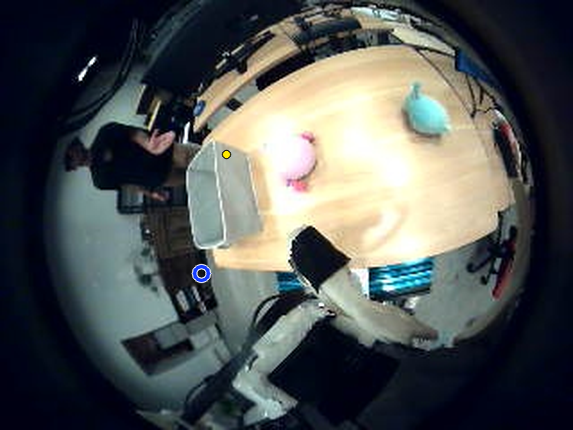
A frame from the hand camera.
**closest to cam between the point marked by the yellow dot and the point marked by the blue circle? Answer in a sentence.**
The point marked by the yellow dot is the nearer one.

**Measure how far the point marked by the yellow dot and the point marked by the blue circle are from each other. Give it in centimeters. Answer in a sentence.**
It comes to 245.9cm.

